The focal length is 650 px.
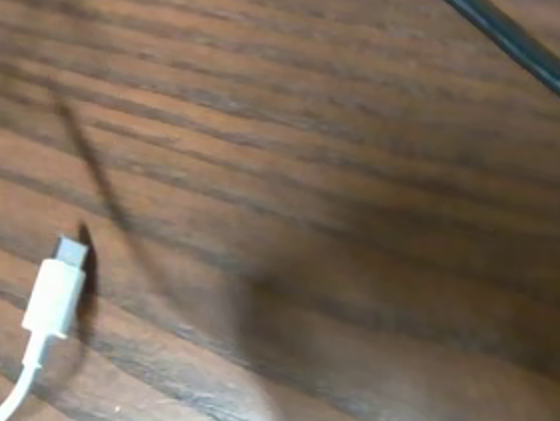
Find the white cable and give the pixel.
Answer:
(44,310)

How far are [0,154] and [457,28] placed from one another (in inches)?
4.58

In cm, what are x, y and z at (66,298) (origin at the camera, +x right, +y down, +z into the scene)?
(-5.1, 2.1, 15.6)

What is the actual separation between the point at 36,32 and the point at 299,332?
10.3 cm

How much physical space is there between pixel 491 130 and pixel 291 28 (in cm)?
5.1

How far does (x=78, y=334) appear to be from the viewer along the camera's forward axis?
15.7cm

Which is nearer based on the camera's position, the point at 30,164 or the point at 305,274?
the point at 305,274

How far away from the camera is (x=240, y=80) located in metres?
0.155

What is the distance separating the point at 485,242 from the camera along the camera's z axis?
0.135 metres

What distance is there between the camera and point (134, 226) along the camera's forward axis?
0.157m

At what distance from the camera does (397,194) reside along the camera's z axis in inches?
5.58

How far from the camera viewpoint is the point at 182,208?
0.506 ft

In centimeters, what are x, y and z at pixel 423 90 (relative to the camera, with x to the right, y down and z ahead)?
(3.2, -2.6, 14.4)

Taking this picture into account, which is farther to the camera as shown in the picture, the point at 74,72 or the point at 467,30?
the point at 74,72

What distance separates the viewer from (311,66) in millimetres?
151

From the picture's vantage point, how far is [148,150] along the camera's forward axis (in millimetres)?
159

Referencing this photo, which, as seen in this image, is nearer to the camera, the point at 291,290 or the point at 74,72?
the point at 291,290
